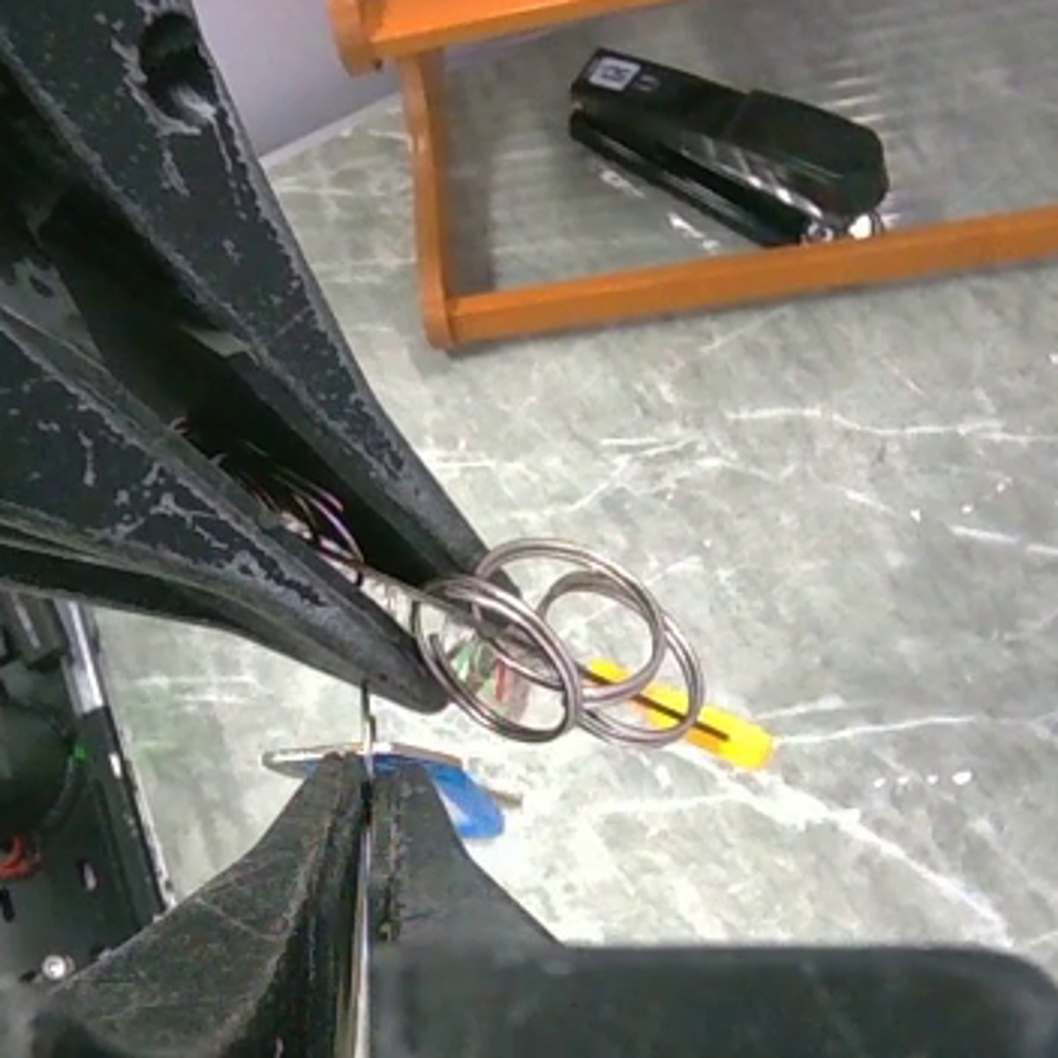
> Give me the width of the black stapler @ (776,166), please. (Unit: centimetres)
Roughly 5.5 centimetres.
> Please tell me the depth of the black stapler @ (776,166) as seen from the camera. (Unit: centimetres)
Roughly 48.2 centimetres.
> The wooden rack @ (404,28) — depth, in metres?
Roughly 0.408 metres.
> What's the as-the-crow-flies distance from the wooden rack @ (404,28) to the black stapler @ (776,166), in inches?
Roughly 6.7 inches.
